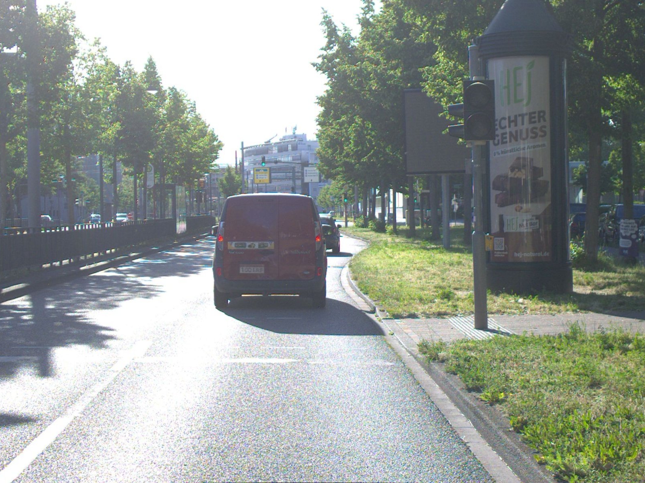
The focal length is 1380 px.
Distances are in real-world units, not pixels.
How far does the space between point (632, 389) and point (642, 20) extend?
1760 centimetres

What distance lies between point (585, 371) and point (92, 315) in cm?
1089

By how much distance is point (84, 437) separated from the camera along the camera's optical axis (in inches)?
377

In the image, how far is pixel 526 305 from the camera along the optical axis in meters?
21.2

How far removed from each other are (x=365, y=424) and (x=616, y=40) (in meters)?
18.9

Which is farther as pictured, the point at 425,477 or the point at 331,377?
the point at 331,377

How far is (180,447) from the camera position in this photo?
9.32 metres

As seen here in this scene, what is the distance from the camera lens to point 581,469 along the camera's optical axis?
767 cm

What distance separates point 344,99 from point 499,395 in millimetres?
47670

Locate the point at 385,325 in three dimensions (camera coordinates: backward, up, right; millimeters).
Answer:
(-19419, -1179, 878)

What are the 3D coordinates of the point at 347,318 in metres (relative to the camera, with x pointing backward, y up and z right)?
(-20.48, -1.13, 0.37)

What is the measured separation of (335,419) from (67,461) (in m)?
2.57

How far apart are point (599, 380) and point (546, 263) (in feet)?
39.6

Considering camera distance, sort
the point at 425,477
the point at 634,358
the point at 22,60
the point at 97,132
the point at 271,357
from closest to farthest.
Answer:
1. the point at 425,477
2. the point at 634,358
3. the point at 271,357
4. the point at 22,60
5. the point at 97,132

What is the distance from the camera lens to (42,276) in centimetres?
2882

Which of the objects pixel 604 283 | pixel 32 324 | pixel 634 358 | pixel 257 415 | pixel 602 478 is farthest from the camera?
pixel 604 283

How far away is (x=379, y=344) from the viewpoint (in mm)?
16576

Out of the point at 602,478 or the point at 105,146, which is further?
the point at 105,146

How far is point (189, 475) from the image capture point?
8256 millimetres

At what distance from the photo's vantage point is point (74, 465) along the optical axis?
8701mm

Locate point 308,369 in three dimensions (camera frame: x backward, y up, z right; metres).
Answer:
(-13.87, -1.28, -0.13)

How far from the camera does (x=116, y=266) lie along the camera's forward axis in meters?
36.3

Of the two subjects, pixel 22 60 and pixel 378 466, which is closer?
pixel 378 466
